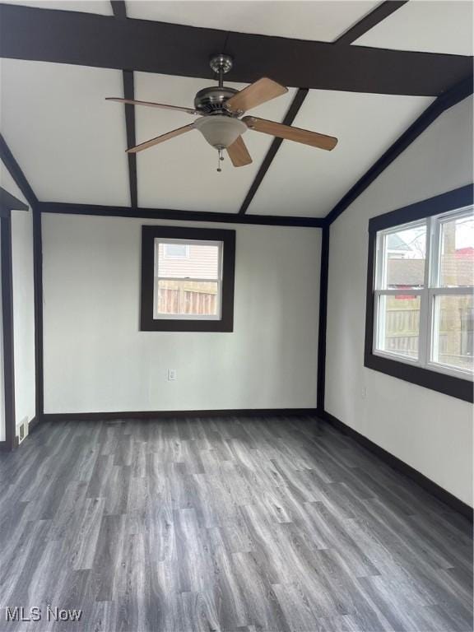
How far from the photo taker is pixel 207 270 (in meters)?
4.75

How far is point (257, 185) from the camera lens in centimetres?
405

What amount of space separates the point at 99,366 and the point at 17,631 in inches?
117

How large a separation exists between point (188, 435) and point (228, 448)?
521mm

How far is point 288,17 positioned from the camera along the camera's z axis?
2055 millimetres

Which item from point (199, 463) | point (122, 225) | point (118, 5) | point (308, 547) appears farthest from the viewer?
point (122, 225)

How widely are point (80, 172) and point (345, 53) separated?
2543mm

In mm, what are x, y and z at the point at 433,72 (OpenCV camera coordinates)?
(1235, -1530, 2547)

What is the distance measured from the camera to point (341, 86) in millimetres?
2551

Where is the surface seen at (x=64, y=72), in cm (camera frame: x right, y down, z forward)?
(-107, -152, 252)

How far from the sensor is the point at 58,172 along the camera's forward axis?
376 cm

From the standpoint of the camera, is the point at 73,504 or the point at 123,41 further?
the point at 73,504

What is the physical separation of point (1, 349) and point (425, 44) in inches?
153

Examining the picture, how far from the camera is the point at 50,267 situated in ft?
14.5

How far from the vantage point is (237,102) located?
194 cm

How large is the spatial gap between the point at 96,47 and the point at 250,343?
3315mm

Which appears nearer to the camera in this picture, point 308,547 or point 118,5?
point 118,5

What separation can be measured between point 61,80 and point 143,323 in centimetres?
256

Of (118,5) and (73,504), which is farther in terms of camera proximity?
(73,504)

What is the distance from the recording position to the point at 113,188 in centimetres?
409

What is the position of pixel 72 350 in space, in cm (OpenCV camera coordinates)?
(-183, 39, 449)

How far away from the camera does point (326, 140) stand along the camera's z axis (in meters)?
2.24

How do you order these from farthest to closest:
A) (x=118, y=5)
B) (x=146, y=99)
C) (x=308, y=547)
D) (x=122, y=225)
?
(x=122, y=225)
(x=146, y=99)
(x=308, y=547)
(x=118, y=5)
